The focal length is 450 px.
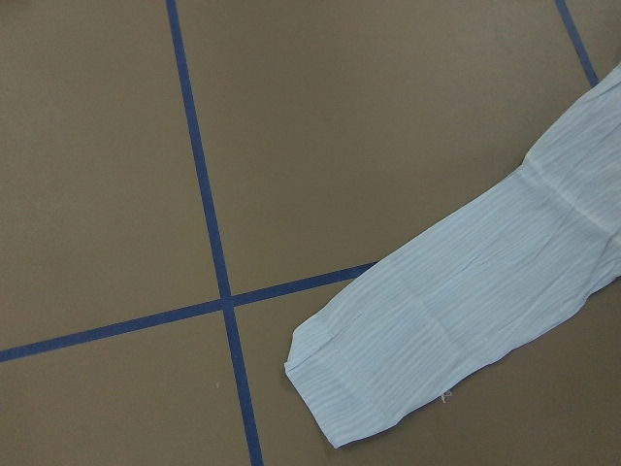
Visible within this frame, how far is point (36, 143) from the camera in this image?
0.436 meters

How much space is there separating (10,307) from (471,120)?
0.462m

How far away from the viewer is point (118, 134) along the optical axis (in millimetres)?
438

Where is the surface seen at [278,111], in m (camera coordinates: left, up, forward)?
(0.032, 0.123, 0.444)

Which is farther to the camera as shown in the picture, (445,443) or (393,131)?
(393,131)

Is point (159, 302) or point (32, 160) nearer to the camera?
point (159, 302)

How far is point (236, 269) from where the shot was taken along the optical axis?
16.10 inches

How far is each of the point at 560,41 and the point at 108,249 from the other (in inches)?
19.46

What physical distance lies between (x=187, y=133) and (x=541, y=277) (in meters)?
0.356

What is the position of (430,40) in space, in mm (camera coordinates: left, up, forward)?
(-123, 201, 464)

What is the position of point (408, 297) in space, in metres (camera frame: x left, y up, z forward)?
(-0.086, -0.055, 0.401)

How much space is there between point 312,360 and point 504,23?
0.392 metres

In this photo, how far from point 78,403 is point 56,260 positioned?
5.01 inches

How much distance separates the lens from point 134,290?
40.4 centimetres

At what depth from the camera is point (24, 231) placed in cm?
41.6

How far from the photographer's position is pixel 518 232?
0.415 m

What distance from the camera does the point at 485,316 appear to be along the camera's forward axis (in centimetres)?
39.7

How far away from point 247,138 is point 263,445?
27.7 centimetres

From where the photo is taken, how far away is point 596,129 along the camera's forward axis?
1.434ft

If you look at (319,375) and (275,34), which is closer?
(319,375)

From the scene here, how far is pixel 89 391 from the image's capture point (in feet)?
1.262
